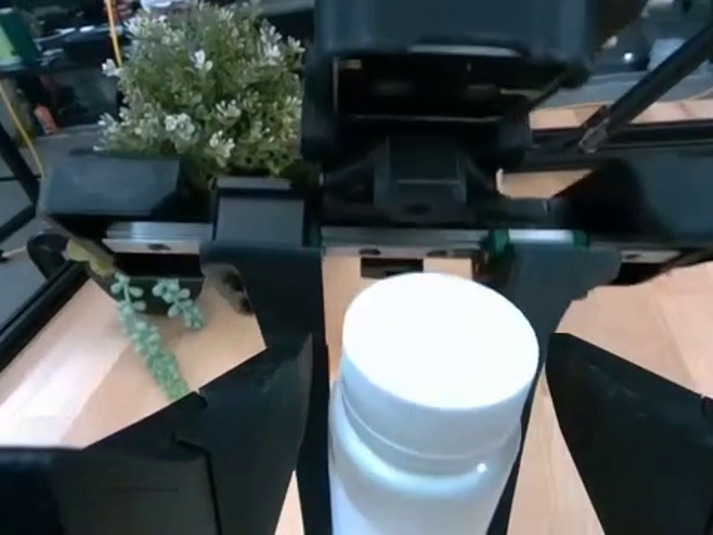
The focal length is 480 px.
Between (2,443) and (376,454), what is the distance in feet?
1.225

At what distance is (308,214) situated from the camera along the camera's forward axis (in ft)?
0.411

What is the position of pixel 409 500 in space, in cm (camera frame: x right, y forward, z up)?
(1.0, 8.9, -4.3)

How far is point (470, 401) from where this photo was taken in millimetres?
77

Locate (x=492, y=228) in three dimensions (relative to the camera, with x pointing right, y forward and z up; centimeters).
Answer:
(4.0, 13.9, 1.1)

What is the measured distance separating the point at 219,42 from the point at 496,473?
386 mm

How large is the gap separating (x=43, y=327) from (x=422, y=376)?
47.1 centimetres

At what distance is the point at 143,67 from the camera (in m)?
0.382

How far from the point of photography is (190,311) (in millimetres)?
397

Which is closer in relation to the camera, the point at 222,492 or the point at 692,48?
the point at 222,492

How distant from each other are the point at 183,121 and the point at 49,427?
0.243m

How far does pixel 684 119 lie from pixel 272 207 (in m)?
0.593

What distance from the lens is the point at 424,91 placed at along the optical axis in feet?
0.331

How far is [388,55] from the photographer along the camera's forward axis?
0.085m

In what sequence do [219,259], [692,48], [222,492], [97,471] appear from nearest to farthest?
[97,471]
[222,492]
[219,259]
[692,48]

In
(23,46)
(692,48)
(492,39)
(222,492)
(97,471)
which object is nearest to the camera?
(97,471)

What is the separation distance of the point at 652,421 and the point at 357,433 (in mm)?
49

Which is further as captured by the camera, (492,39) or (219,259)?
(219,259)

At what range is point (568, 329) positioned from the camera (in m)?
0.348

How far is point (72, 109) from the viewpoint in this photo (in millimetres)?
3472

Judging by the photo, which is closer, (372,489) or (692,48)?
(372,489)

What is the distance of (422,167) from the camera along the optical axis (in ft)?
0.411

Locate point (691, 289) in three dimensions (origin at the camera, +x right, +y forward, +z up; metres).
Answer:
(0.259, 0.360, -0.017)
